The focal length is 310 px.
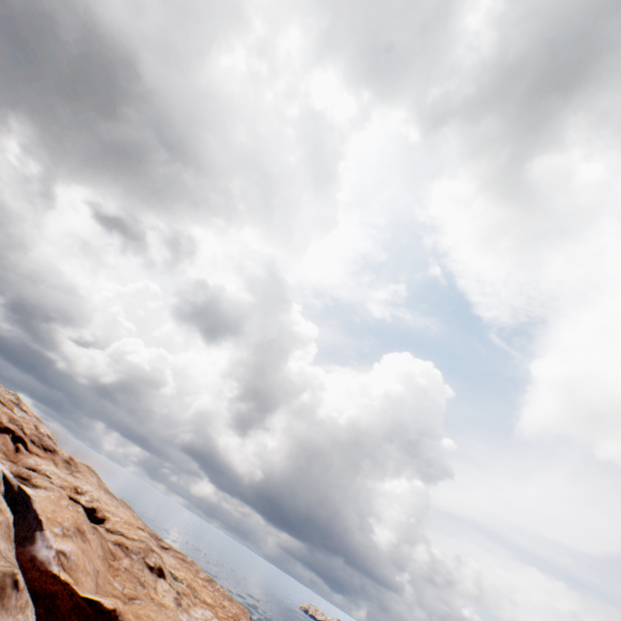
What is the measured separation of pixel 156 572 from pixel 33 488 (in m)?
15.1

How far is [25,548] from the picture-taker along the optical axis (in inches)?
792

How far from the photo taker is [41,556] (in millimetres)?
19953

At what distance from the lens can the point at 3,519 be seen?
18.5 meters

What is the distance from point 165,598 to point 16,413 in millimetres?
42760

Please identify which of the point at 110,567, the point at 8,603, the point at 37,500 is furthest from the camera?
the point at 110,567

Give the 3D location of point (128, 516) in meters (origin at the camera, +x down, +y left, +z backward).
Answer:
(30.65, 27.04, -46.16)

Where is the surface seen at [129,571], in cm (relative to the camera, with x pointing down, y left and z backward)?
(2380, 1653, -2836)

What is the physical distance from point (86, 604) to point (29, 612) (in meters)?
4.34

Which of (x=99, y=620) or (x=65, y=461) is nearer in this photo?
(x=99, y=620)

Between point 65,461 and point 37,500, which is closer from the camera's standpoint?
point 37,500

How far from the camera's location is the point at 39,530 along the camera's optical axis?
69.6ft

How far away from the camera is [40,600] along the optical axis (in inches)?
750

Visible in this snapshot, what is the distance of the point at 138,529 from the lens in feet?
118

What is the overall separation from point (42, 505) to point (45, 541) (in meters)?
3.11

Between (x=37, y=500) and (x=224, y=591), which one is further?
(x=224, y=591)

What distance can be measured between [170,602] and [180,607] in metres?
2.10

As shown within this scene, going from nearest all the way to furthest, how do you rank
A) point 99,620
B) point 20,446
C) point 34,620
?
point 34,620 < point 99,620 < point 20,446

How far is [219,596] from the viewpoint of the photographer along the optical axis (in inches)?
1896

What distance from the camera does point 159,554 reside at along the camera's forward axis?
3400 cm

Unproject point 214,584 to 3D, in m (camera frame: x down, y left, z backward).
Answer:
(44.72, 15.59, -50.66)

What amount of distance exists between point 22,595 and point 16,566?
1531mm

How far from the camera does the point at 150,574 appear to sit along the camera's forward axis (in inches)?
1188
